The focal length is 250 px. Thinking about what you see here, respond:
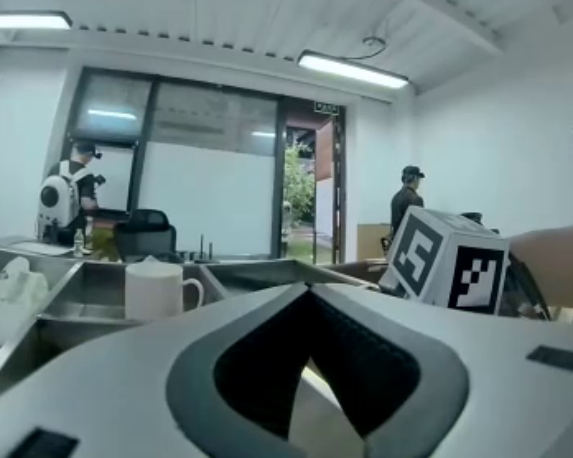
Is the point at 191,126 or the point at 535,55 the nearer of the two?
the point at 535,55

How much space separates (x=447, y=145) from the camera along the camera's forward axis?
2436 mm

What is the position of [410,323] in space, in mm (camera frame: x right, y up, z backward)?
(36, -30, -71)

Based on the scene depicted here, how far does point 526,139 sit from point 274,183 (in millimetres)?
2712

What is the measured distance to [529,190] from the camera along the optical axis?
1.63m

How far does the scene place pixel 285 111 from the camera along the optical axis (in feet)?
9.42

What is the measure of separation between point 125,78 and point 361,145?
9.881 ft

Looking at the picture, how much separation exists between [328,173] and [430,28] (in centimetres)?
207.8

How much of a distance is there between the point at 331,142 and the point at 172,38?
231.2 cm

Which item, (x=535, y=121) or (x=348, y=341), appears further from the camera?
(x=535, y=121)

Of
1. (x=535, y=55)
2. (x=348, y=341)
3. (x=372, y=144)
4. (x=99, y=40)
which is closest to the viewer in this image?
(x=348, y=341)

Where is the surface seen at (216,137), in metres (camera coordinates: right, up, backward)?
(-0.825, 1.015, -2.685)

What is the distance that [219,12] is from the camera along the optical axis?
5.510 ft

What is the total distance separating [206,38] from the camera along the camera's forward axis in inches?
81.54

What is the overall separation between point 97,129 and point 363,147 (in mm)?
3184

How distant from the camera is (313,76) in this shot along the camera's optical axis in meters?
2.57

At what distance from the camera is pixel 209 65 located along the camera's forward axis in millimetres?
2295

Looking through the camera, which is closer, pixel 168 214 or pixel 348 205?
pixel 168 214

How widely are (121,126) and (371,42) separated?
274.4cm

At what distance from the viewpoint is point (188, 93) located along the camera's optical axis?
251.4cm

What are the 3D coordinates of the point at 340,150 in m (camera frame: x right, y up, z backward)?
(0.716, 1.036, -3.158)

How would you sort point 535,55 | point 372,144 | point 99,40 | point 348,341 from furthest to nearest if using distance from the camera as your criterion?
point 372,144 > point 99,40 > point 535,55 > point 348,341

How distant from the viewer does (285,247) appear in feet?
9.96
